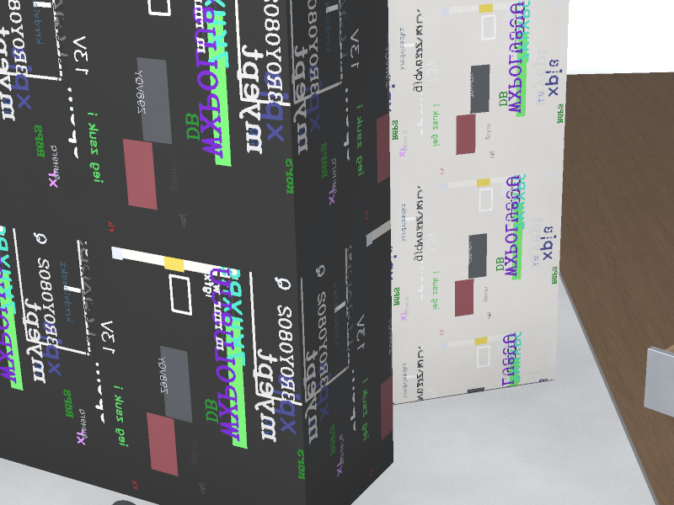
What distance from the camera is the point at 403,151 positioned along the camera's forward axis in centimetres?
43.1

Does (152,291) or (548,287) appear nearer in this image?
(152,291)

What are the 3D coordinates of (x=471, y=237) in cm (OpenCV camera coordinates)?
(4.7, -0.5, 44.9)

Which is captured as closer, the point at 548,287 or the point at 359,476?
the point at 359,476

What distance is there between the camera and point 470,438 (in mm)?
439

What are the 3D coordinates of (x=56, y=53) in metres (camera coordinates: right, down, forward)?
(-0.079, -0.057, 0.364)

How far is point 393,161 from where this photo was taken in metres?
0.43

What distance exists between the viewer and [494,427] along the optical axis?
17.56 inches

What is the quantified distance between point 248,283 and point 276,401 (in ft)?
0.12

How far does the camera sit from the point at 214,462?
38.5 cm

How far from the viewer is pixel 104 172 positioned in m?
0.37

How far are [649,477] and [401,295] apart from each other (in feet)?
6.00

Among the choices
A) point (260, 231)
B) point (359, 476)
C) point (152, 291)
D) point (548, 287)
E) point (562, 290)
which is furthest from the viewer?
point (562, 290)

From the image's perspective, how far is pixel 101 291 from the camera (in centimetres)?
38.5

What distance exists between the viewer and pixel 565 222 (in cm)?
339.7

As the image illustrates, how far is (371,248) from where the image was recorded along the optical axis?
386 mm

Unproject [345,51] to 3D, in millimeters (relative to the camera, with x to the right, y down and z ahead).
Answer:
(2, -55, 353)

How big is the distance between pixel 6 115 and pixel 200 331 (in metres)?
0.09

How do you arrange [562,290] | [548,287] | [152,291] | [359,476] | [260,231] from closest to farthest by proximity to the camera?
[260,231]
[152,291]
[359,476]
[548,287]
[562,290]

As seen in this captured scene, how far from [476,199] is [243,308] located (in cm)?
11.7

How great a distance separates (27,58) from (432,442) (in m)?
0.18

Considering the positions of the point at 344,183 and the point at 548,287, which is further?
the point at 548,287

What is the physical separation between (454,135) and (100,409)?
148 mm
